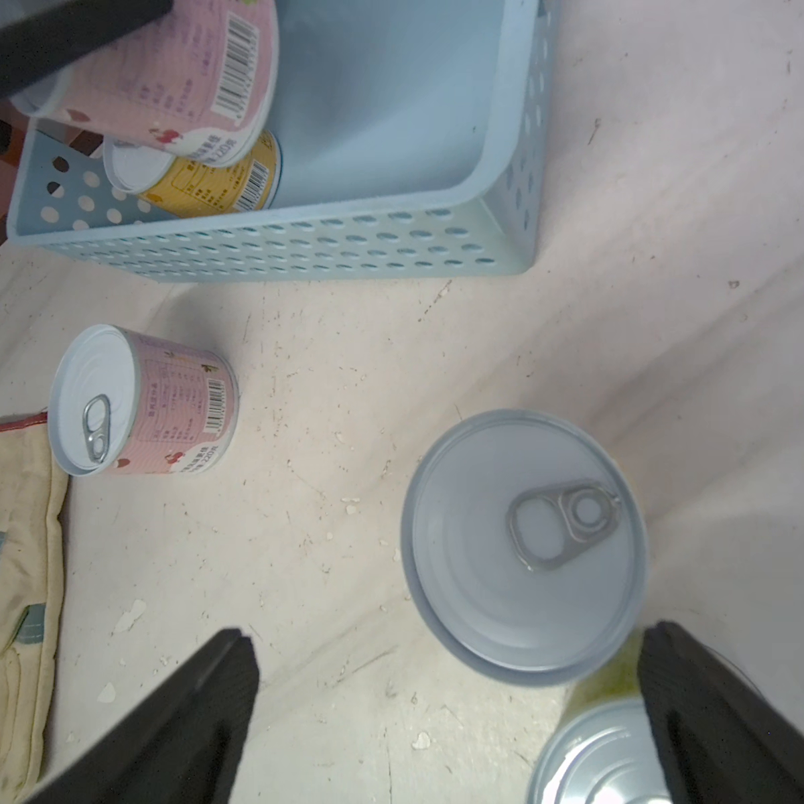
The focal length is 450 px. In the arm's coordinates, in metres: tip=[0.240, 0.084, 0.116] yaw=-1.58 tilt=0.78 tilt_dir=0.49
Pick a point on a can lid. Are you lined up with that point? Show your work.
Can lid: at (524, 534)
Where the gripper would land if lowered straight down: (510, 604)
Gap right in the picture: about 0.006 m
Gap up in the picture: about 0.019 m
Picture right, in the arm's axes = (cos(yaw), sin(yaw)) = (cos(-1.58), sin(-1.58)) = (-0.009, -1.000)
Picture up, in the arm's axes = (-sin(yaw), cos(yaw)) = (1.000, -0.009)
Move = gap right * picture right + gap up * picture up = 0.006 * (-0.009, -1.000) + 0.019 * (1.000, -0.009) = (0.019, -0.006) m
Goal = tip + move = (0.240, 0.084) + (0.019, -0.006) = (0.259, 0.078) m
Distance to move = sqrt(0.019^2 + (-0.006)^2) = 0.01992 m
Lined up (within 0.02 m)? 0.01992 < 0.02, so yes
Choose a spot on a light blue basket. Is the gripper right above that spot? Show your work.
Light blue basket: at (407, 121)
Where the gripper would land if lowered straight down: (510, 604)
Gap right in the picture: about -0.068 m
Gap up in the picture: about 0.219 m
Picture right, in the arm's axes = (cos(yaw), sin(yaw)) = (cos(-1.58), sin(-1.58)) = (-0.009, -1.000)
Picture up, in the arm's axes = (-sin(yaw), cos(yaw)) = (1.000, -0.009)
Move = gap right * picture right + gap up * picture up = -0.068 * (-0.009, -1.000) + 0.219 * (1.000, -0.009) = (0.220, 0.066) m
Goal = tip + move = (0.240, 0.084) + (0.220, 0.066) = (0.460, 0.150) m
Distance to move = sqrt(0.220^2 + 0.066^2) = 0.230 m
Lined up (within 0.02 m)? 0.230 >= 0.02, so no
